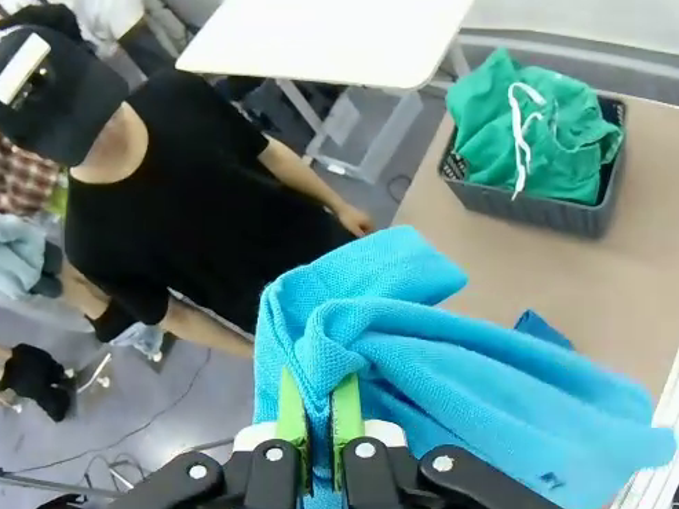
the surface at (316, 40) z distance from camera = 1.4 m.
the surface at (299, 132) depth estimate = 2.5 m.
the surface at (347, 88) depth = 2.4 m.
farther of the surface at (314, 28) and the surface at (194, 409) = The surface at (194, 409).
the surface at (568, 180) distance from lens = 0.7 m.
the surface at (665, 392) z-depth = 0.7 m.
